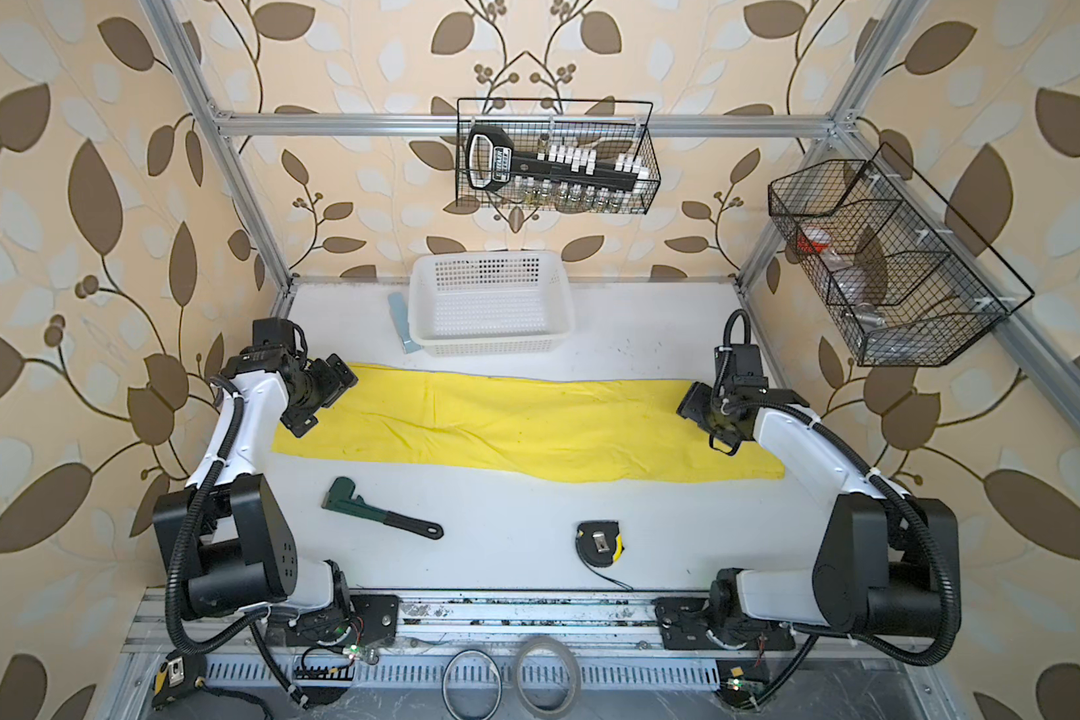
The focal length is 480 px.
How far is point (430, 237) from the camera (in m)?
1.18
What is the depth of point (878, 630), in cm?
42.8
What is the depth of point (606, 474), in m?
0.90
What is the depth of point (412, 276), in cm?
110.9
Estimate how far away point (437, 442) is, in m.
0.94
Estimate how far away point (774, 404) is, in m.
0.61
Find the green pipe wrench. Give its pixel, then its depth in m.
(342, 496), 0.867 m
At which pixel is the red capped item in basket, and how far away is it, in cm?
(813, 239), 82.1 cm
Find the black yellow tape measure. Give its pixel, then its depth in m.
(600, 544), 0.803 m
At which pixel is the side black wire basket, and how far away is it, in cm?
(874, 242), 81.7 cm
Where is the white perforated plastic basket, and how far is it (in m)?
(459, 303), 1.190 m
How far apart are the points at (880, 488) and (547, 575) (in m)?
0.50
